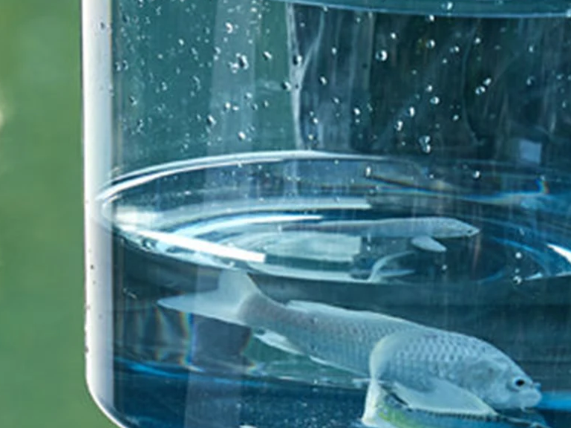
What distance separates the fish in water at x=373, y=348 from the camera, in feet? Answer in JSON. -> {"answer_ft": 4}
